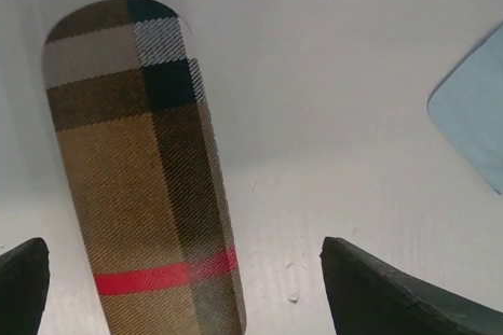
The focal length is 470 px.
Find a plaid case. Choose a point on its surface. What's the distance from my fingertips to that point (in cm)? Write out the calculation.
Where the fingertips would meet: at (184, 251), depth ~ 14.9 cm
Plaid case: at (119, 64), depth ~ 16.9 cm
Forward = object depth - fingertip depth = 16.9 - 14.9 = 2.0 cm
Right of the fingertips ~ -2.4 cm
Down from the fingertips ~ -6.6 cm
Distance = sqrt(forward**2 + right**2 + down**2) = sqrt(2.0**2 + (-2.4)**2 + (-6.6)**2) = 7.3 cm
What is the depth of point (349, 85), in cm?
21.8
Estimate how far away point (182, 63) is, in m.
0.173
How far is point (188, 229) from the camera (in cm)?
18.2
